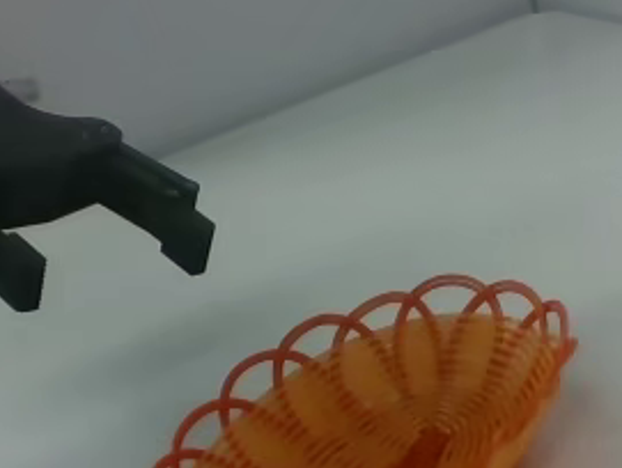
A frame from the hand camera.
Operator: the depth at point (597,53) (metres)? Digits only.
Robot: 0.899
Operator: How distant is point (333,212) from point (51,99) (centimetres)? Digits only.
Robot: 25.1
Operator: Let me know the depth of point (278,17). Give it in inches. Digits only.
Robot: 38.0
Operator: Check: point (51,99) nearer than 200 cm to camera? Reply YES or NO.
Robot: YES.
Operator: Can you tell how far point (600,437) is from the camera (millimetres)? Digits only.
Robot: 505
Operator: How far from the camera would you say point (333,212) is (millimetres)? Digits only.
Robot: 776
